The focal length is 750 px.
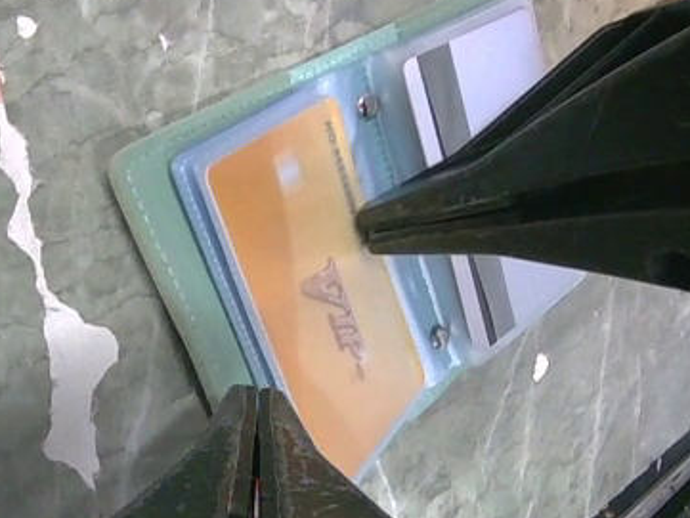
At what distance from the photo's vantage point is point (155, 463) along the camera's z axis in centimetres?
15.9

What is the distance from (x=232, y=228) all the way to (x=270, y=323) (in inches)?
0.96

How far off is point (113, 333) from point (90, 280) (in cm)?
1.2

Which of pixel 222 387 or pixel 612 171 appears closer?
pixel 612 171

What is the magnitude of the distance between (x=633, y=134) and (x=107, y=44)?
10.1cm

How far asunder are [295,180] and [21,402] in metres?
0.080

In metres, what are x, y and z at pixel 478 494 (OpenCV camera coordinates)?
(0.044, 0.078, 0.247)

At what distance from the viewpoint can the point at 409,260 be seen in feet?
0.695

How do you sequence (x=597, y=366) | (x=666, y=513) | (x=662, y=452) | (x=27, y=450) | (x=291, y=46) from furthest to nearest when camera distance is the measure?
(x=666, y=513) → (x=662, y=452) → (x=597, y=366) → (x=291, y=46) → (x=27, y=450)

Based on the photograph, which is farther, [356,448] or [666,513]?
[666,513]

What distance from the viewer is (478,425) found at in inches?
9.70

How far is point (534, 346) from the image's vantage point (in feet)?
0.884

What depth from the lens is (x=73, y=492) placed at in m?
0.145

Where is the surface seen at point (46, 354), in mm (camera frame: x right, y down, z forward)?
(-59, 19, 142)

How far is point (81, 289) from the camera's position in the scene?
0.147 m

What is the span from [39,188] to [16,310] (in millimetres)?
24

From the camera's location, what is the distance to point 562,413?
284mm

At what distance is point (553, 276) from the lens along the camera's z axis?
246 mm

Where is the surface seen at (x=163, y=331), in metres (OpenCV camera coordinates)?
(-0.040, 0.016, 0.161)

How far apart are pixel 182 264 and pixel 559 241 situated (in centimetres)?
7.7

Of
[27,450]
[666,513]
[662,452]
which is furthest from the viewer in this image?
[666,513]

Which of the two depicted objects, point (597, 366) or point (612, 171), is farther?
point (597, 366)

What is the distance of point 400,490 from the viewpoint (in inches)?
8.60
